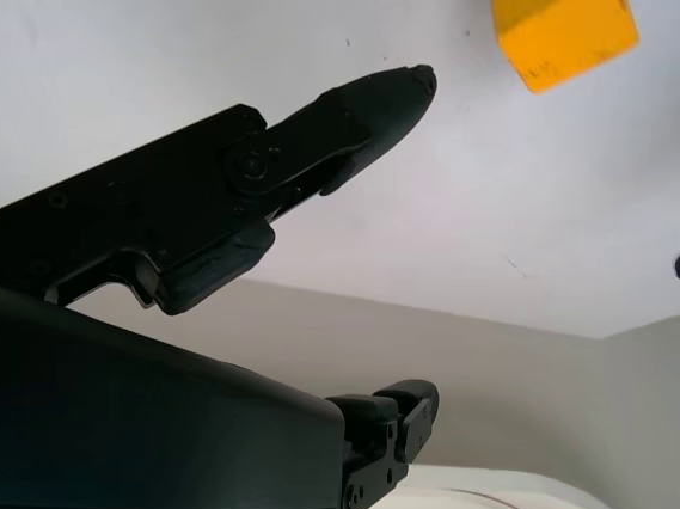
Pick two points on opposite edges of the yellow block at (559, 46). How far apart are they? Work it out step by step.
Real size ≈ 5.7 cm
Endpoints: (501, 46), (632, 46)
Size in pixels = 632 - 501 = 131 px
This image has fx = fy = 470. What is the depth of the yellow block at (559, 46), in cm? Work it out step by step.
Depth = focal length * real size / size in pixels = 470 * 5.7 / 131 = 20.5 cm
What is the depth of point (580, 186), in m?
0.48
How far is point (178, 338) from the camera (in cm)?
72.8
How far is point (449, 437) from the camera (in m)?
0.82
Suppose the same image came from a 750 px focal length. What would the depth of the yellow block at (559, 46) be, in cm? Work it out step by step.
Depth = focal length * real size / size in pixels = 750 * 5.7 / 131 = 32.6 cm
